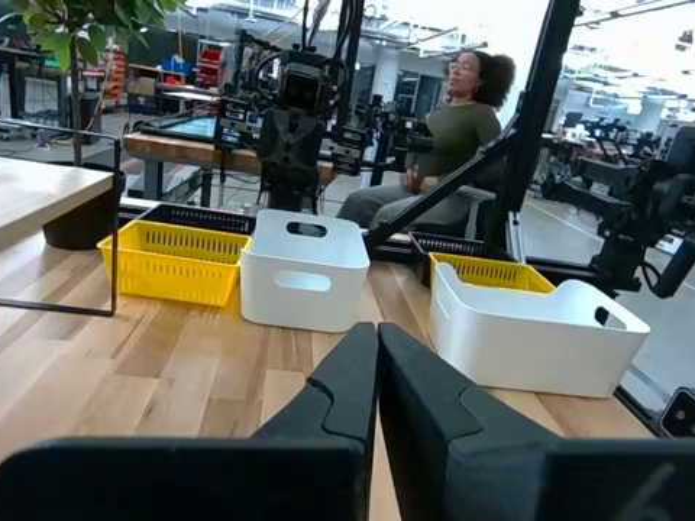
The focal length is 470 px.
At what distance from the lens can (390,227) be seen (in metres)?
0.780

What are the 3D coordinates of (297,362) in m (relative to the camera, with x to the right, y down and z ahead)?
(-0.049, 0.100, 0.457)

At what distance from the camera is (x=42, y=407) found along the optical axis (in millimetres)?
340

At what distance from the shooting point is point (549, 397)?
0.473m

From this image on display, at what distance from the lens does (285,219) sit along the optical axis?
0.663m

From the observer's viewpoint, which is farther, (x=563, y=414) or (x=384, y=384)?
(x=563, y=414)

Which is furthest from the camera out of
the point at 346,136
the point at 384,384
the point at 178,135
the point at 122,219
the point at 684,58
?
the point at 684,58

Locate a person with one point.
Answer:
[453, 116]

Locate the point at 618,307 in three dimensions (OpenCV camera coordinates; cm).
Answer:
(29.5, 5.1, 51.1)

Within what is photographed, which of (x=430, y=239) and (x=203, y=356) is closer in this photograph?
(x=203, y=356)

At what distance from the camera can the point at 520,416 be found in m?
0.064

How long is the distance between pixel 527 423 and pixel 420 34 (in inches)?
149.58

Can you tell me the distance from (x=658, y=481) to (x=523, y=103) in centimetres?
77.5

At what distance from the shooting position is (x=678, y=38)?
3973 millimetres

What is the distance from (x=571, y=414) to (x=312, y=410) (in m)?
0.463

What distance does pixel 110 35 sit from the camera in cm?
53.4

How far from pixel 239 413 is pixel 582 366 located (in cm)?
33.3

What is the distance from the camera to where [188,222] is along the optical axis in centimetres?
73.0
